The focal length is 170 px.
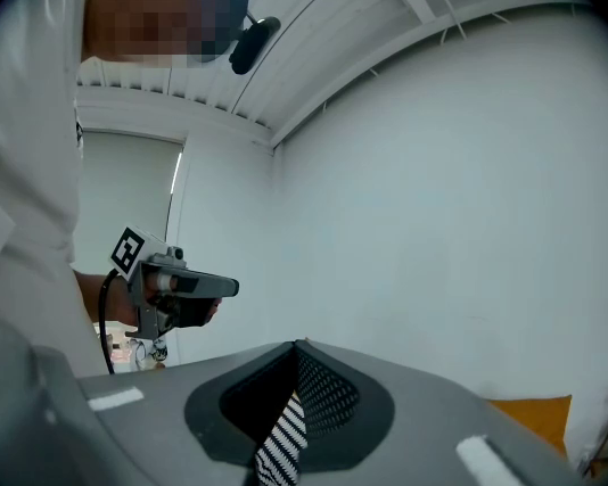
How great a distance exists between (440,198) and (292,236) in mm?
1182

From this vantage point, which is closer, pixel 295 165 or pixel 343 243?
pixel 343 243

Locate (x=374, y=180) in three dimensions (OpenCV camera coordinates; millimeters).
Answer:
(444, -404, 1039)

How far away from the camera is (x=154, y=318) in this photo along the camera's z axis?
173 millimetres

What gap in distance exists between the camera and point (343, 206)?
3.950 feet

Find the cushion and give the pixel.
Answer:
(282, 437)

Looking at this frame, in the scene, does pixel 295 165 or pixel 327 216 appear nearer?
pixel 327 216

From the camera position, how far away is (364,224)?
105.6 centimetres

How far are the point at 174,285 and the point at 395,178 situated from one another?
3.656 feet

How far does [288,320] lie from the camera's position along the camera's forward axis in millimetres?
1483

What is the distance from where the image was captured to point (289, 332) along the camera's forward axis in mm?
1442

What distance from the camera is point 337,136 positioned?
4.381 ft

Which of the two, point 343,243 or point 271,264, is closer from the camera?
point 343,243

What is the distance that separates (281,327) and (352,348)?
795 millimetres

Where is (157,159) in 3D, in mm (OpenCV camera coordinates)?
(-1428, -859, 1318)

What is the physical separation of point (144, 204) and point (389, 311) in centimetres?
211.3

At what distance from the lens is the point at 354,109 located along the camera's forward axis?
4.002ft

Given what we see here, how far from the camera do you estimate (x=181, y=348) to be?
3.754 ft
